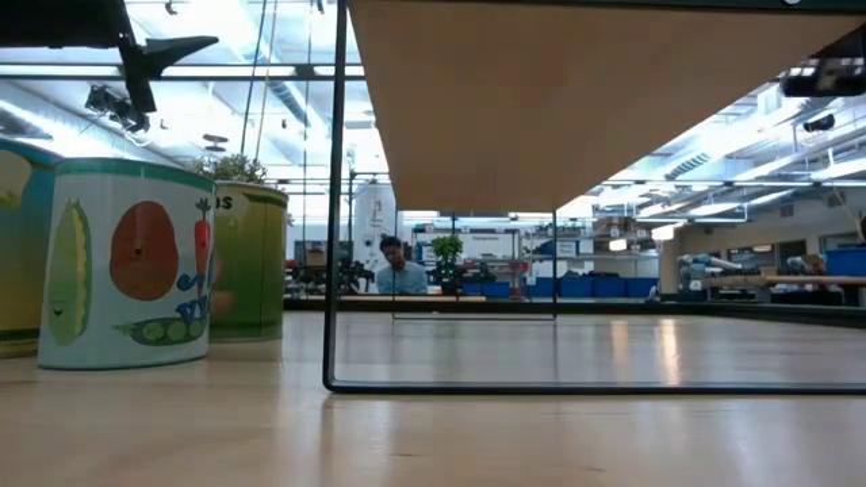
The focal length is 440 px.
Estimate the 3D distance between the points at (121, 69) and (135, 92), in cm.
3.7
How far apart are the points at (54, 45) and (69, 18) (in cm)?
2.9
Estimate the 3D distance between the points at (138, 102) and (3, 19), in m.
0.112
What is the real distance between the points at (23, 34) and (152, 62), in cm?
9.8
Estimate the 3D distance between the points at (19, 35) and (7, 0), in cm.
2.8
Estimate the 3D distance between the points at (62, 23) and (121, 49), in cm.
5.3
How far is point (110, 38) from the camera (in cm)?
42.1
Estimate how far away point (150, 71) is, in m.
0.458
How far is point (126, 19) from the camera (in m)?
0.438
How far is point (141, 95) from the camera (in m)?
0.457
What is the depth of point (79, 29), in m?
0.406
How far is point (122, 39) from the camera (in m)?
0.444
